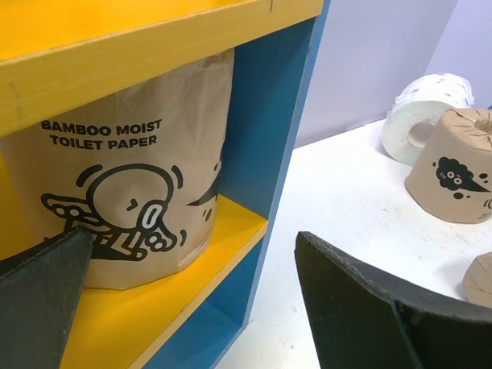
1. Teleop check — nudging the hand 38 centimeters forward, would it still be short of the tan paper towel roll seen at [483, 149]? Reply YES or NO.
NO
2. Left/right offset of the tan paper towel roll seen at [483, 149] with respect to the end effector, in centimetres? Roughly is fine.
31 centimeters right
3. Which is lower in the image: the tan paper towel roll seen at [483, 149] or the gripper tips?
the gripper tips
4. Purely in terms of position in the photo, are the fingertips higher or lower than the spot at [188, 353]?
higher
